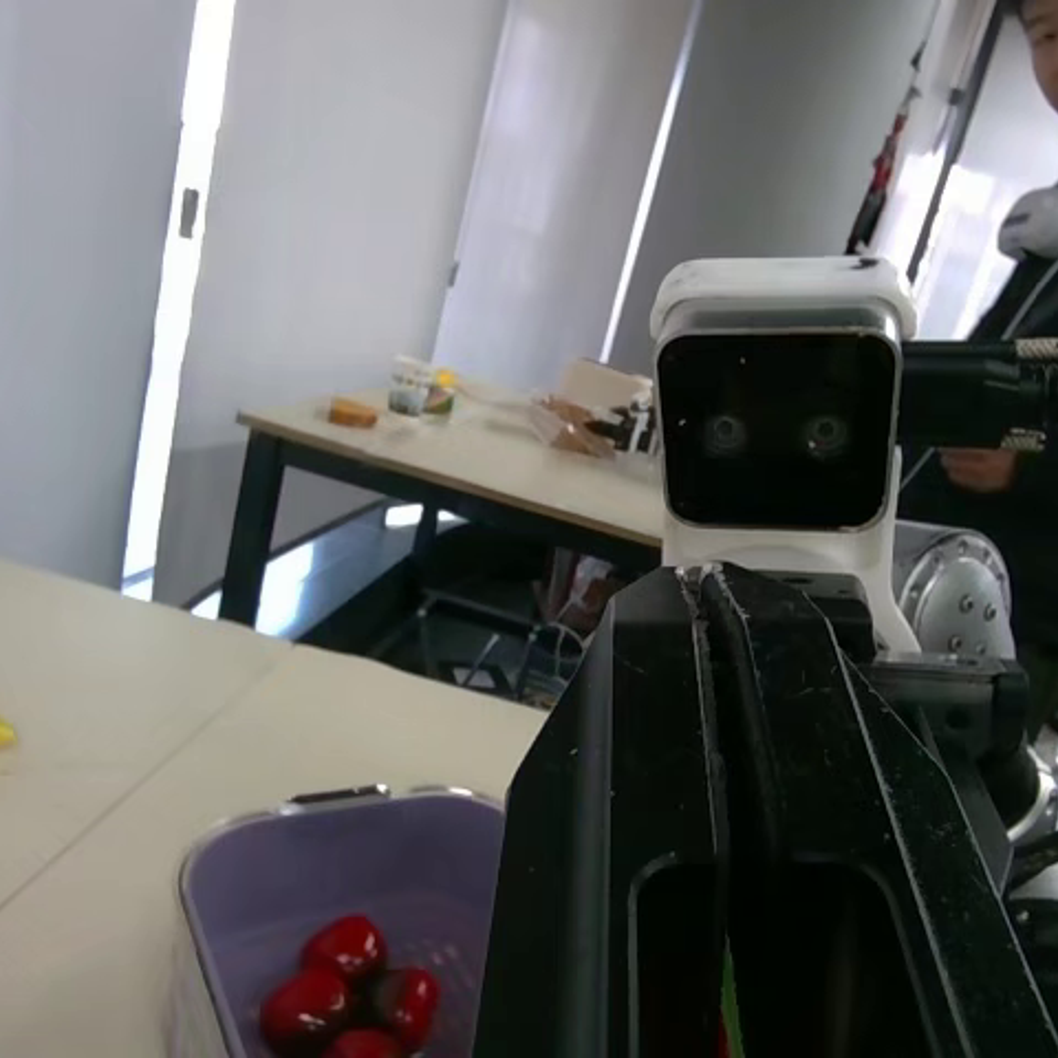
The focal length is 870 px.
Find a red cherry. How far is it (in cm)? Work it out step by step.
Location: (351, 946)
Opposite edges: (304, 964), (382, 939)
Apparent size = √((382 − 304)² + (964 − 939)²) = 82 px
Actual size ≈ 3.0 cm
Distance from the camera = focal length × actual size ÷ apparent size = 870 × 3.0 ÷ 82 = 31.8 cm
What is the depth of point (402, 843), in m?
0.381
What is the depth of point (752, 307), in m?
0.147
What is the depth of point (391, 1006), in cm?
31.8
